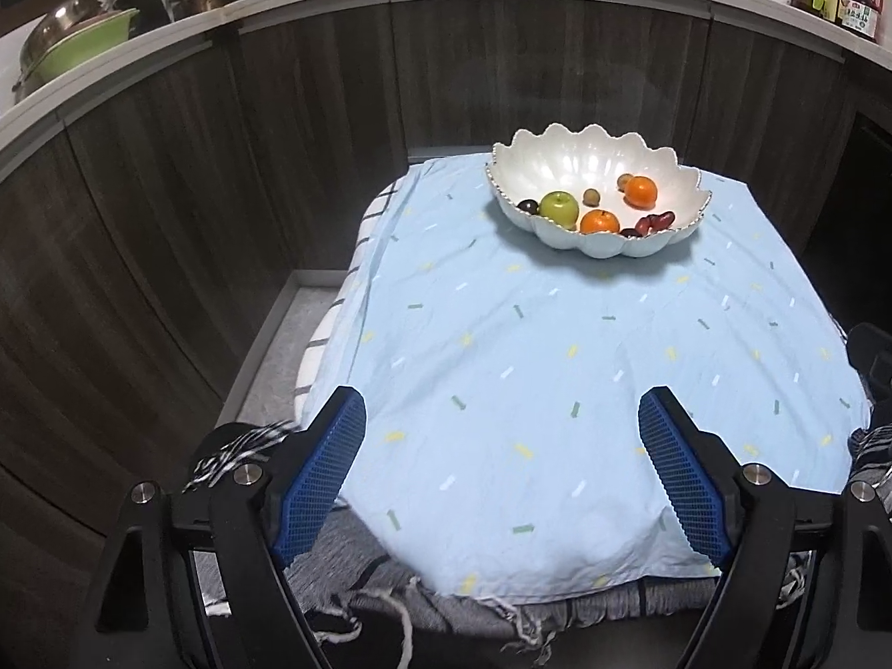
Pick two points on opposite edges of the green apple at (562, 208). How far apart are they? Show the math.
Physical size ≈ 4.7 cm
Endpoints: (542, 197), (578, 216)
Size in pixels = √((578 − 542)² + (216 − 197)²) = 41 px
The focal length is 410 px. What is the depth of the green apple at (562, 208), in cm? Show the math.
Depth = focal length × physical size ÷ size in pixels = 410 × 4.7 ÷ 41 = 47.0 cm
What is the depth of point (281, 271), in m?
0.980
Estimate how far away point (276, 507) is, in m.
0.062
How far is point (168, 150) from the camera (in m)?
0.520
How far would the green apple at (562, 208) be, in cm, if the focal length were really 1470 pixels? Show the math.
Depth = focal length × physical size ÷ size in pixels = 1470 × 4.7 ÷ 41 = 168.5 cm
